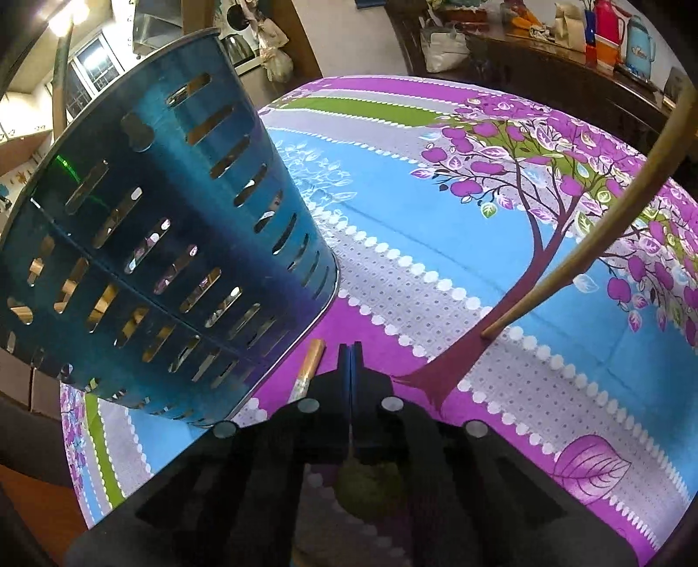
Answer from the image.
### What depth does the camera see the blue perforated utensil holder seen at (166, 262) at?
7.0 centimetres

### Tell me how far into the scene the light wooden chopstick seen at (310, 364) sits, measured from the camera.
12.8 centimetres

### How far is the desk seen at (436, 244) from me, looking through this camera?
14.5 centimetres

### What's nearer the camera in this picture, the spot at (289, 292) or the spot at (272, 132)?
the spot at (289, 292)

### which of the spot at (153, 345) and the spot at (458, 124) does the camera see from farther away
the spot at (458, 124)

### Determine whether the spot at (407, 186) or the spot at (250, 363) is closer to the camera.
the spot at (250, 363)

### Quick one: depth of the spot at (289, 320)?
12.9 centimetres

